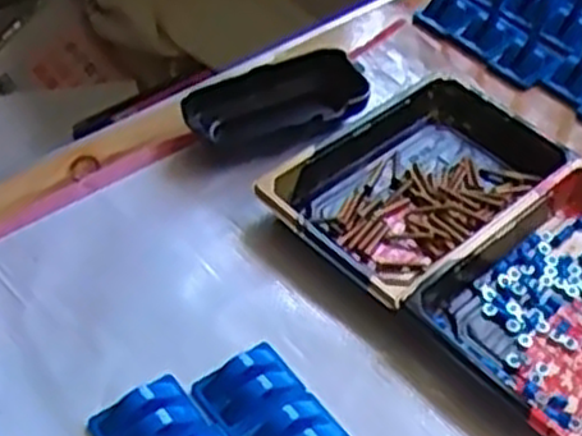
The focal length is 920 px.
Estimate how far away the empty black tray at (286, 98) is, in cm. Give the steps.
Edge pixels: (186, 125), (364, 75)
Real size ≈ 11.1 cm
Apparent size = √((364 − 186)² + (125 − 75)²) = 185 px
Distance = focal length × real size ÷ apparent size = 920 × 11.1 ÷ 185 = 55.2 cm
